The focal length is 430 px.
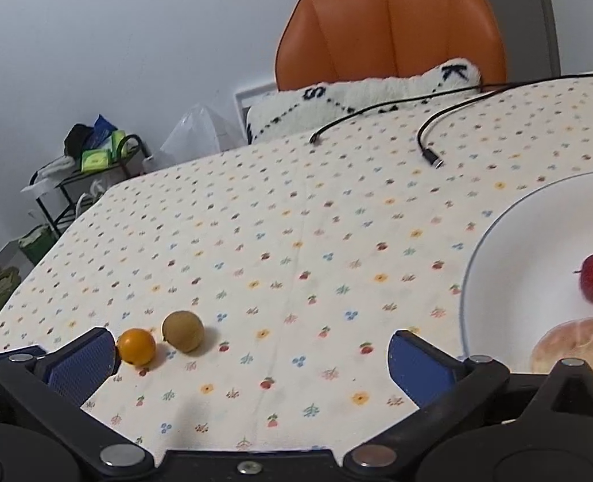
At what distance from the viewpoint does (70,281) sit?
380 mm

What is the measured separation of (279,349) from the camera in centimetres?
24.0

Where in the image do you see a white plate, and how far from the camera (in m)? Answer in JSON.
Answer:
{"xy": [518, 223], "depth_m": 0.209}

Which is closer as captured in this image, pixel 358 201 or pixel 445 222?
pixel 445 222

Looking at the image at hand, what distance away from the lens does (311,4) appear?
801mm

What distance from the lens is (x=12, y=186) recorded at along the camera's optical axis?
2117 mm

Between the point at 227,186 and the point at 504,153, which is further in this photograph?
the point at 227,186

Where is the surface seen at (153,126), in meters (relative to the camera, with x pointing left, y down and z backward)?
(0.642, -0.520, -1.822)

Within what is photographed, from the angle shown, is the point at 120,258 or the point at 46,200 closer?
the point at 120,258

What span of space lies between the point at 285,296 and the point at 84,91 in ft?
6.245

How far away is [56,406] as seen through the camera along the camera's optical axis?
6.5cm

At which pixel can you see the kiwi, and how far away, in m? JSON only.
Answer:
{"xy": [182, 332], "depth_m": 0.249}

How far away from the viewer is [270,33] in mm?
1531

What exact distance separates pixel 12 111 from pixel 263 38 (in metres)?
1.393

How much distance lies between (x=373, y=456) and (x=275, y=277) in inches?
9.37

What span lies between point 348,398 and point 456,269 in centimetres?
10.3

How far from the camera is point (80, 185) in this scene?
76.19 inches

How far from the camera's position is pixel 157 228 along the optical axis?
413 mm

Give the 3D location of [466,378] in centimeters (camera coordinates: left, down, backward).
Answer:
(-3.7, 2.9, -8.4)
